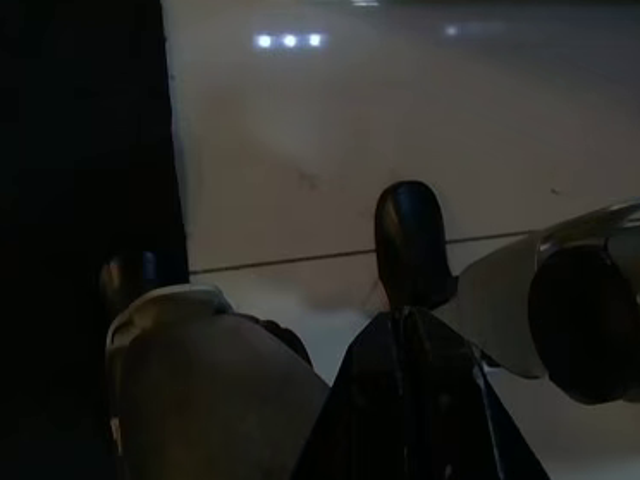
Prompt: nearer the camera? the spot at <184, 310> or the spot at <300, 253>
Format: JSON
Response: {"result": "spot at <184, 310>"}

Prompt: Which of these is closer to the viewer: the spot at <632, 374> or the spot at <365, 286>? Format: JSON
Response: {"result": "spot at <632, 374>"}

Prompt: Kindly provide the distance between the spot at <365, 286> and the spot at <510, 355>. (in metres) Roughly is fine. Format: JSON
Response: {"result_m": 0.28}

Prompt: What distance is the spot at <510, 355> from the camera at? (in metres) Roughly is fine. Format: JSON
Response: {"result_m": 0.38}

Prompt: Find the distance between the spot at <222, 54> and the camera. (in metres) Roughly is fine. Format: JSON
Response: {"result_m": 0.60}

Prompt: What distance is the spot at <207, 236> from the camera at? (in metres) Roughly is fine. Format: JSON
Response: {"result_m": 0.61}

